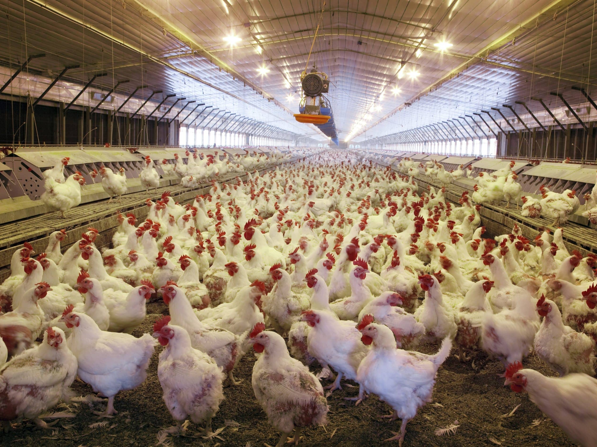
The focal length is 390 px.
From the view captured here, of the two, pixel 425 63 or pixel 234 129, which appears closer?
pixel 425 63

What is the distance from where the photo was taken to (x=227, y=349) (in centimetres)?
329

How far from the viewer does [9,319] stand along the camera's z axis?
3.45 metres

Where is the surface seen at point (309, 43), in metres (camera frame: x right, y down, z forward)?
(0.40, -6.31, 13.57)

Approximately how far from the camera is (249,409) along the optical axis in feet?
10.7

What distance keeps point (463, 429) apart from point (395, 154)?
40791mm

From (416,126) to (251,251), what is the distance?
33603mm

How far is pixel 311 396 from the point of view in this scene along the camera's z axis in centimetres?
272

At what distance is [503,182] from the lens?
956cm

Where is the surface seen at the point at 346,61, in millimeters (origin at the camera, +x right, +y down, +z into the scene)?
(2065, -6933, 16504)

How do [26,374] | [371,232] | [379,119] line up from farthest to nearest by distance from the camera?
[379,119]
[371,232]
[26,374]

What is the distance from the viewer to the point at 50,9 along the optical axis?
773cm

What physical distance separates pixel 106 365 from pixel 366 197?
987cm

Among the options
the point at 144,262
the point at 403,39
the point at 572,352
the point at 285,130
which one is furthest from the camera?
the point at 285,130

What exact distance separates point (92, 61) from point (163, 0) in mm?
5601

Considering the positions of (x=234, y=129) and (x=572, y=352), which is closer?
(x=572, y=352)

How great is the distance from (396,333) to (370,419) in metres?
0.82

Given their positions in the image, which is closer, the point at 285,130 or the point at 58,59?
the point at 58,59

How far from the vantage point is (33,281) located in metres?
4.01

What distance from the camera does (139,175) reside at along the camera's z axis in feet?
36.2

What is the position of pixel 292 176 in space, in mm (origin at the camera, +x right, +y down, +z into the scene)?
(-236, -1990, 16447)

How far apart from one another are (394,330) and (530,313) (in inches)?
52.9

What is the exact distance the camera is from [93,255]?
4503 millimetres
